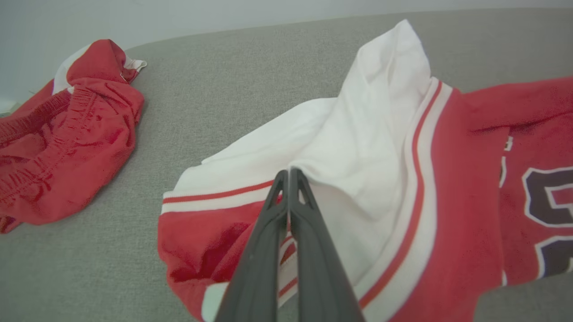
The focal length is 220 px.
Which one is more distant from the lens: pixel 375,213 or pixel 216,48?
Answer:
pixel 216,48
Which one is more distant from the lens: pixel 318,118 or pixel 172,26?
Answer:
pixel 172,26
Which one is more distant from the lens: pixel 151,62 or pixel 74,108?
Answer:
pixel 151,62
